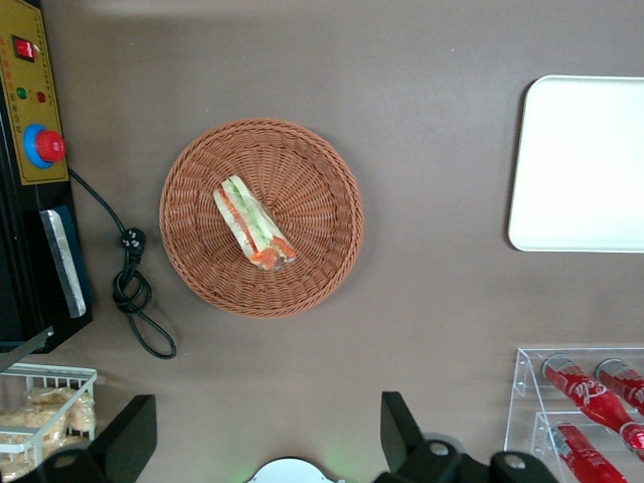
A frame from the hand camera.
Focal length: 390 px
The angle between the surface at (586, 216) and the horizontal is 0 degrees.
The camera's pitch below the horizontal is 79 degrees.
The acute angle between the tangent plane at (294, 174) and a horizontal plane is 2 degrees.
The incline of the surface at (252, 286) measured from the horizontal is 40 degrees.
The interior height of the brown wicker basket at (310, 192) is 2 inches.
